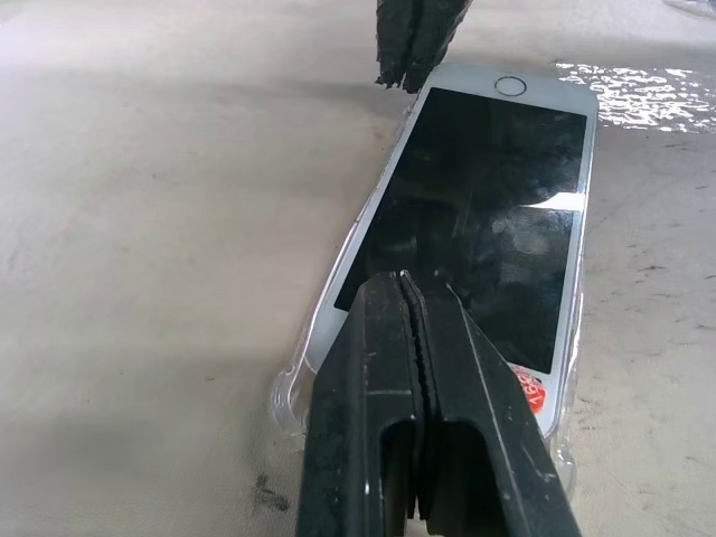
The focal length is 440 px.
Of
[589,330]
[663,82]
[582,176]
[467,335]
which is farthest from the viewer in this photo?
[663,82]

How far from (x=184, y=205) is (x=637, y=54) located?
0.610ft

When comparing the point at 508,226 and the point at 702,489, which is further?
the point at 508,226

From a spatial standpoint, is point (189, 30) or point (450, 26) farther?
point (189, 30)

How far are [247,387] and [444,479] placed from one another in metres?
0.047

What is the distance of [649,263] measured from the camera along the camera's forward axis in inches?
4.48

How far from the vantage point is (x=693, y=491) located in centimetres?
8.1

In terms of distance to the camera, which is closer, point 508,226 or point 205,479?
point 205,479

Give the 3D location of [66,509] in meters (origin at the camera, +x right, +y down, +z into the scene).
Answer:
(-0.052, 0.044, 0.078)

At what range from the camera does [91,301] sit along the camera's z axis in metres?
0.106

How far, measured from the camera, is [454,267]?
0.107 meters

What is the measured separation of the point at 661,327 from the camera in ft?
0.336

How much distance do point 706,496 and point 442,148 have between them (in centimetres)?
10.0

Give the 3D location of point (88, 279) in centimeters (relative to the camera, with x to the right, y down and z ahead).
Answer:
(-6.8, 0.3, 11.0)

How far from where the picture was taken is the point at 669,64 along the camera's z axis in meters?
0.174

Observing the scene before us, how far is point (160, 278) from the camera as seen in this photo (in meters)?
0.110

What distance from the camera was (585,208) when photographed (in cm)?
11.9

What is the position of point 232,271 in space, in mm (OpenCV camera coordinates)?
(-32, 1, 112)

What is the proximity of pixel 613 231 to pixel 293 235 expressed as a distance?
0.288 ft

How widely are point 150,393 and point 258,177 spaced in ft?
0.226

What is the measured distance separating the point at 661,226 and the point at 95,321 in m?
0.150

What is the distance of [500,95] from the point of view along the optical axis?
0.462ft

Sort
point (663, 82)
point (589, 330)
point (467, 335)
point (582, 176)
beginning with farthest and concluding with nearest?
point (663, 82)
point (582, 176)
point (589, 330)
point (467, 335)
